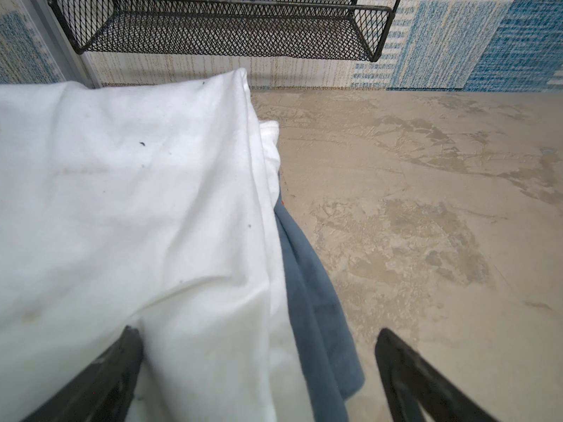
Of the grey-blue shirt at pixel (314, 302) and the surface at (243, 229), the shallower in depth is the surface at (243, 229).
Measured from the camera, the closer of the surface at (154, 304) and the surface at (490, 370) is the surface at (154, 304).
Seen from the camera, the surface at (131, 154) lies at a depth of 12.7 cm.
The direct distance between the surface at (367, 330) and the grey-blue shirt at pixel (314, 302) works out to 4.9 cm.
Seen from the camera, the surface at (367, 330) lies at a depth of 17.3 cm.
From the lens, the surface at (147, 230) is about 10.8 cm away.
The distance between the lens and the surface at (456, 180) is 27.5 cm.
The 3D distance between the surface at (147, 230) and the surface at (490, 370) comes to 22.3 cm.
